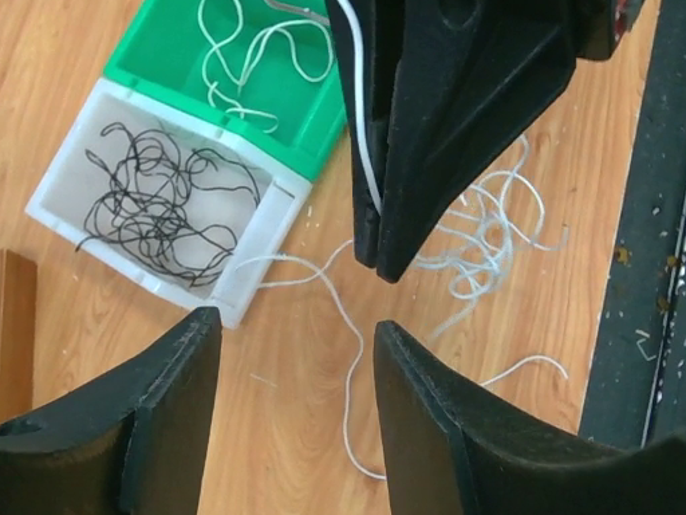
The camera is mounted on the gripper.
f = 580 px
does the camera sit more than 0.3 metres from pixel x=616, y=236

Yes

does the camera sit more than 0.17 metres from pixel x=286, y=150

Yes

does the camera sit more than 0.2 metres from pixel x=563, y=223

Yes

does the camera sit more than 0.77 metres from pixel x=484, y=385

No

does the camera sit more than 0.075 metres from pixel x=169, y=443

Yes

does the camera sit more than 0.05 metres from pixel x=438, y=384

Yes

